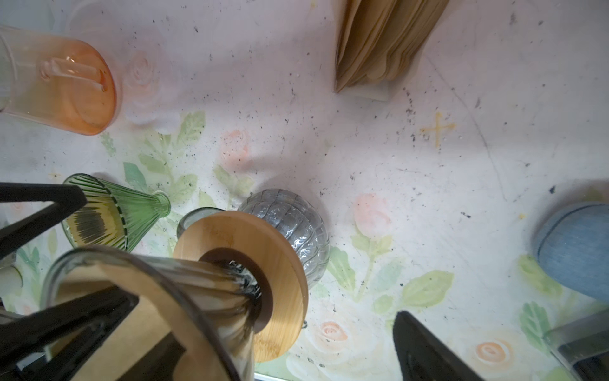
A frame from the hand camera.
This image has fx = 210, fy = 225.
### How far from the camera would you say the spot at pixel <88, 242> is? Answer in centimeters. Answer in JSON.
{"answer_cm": 30.2}

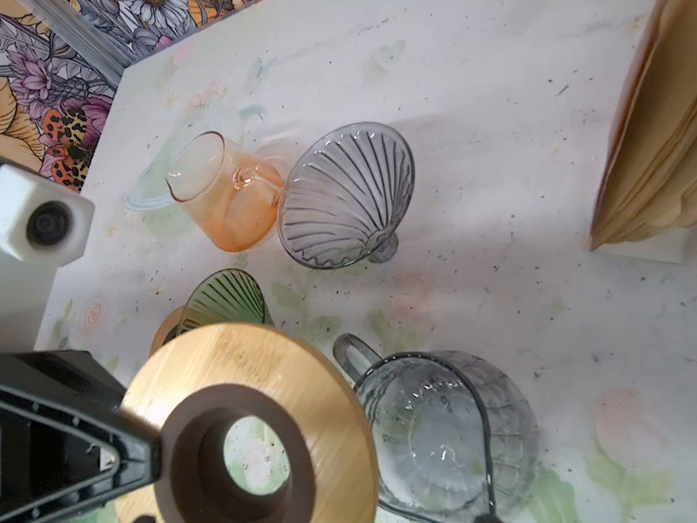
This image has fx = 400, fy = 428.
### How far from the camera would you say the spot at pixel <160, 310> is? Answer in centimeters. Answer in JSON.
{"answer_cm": 47.3}

